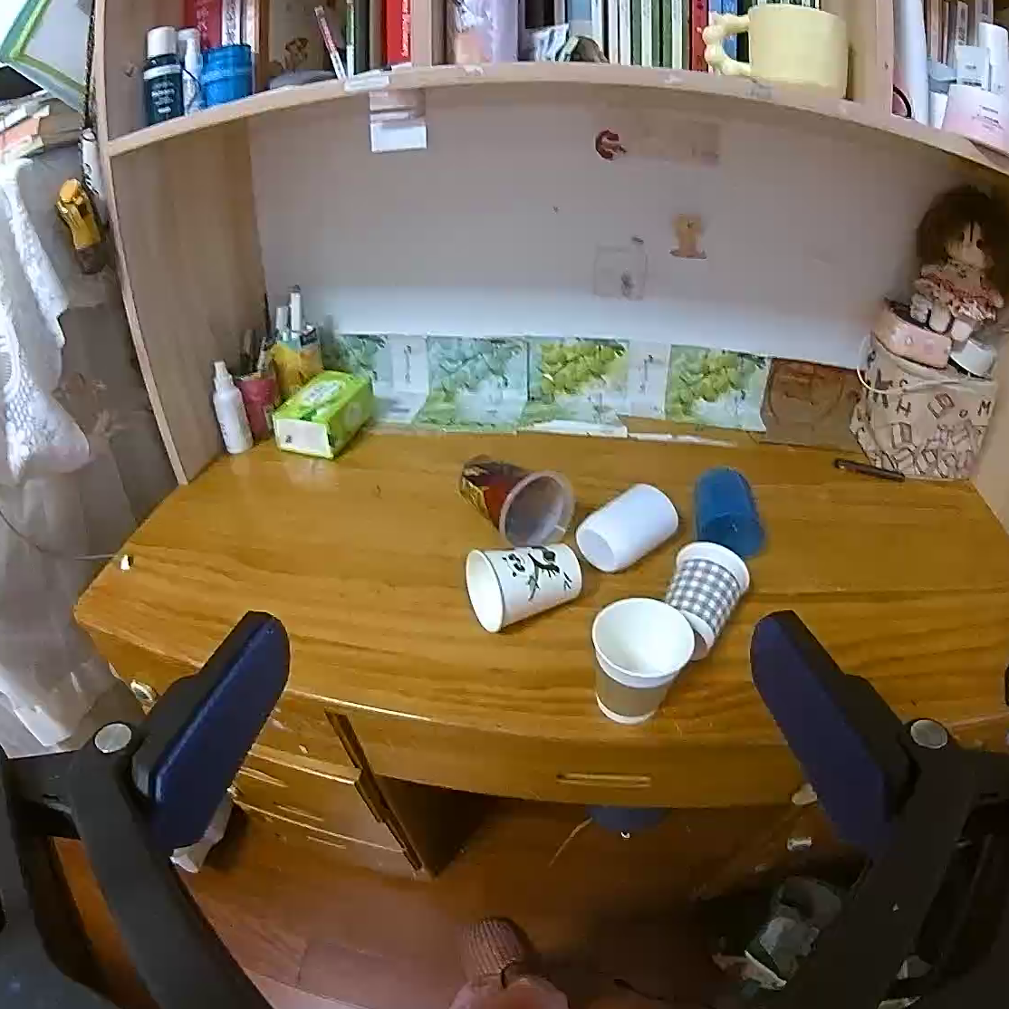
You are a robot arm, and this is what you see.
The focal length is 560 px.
Does the width of the white cup located at (514, 585) exceed 4.2 cm?
a: Yes b: No
Answer:
a
To place the blue cup located at (726, 515) at the white cup located at (514, 585), which direction across the image would it travel, left or right?
a: right b: left
Answer:
b
